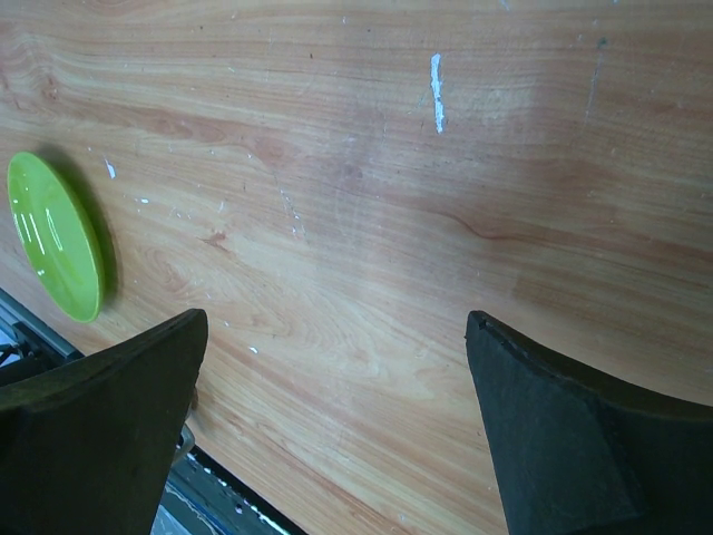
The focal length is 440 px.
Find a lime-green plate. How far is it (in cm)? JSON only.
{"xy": [52, 225], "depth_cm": 38.5}
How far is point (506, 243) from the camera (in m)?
0.154
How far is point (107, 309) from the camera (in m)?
0.389
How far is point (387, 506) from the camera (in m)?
0.242
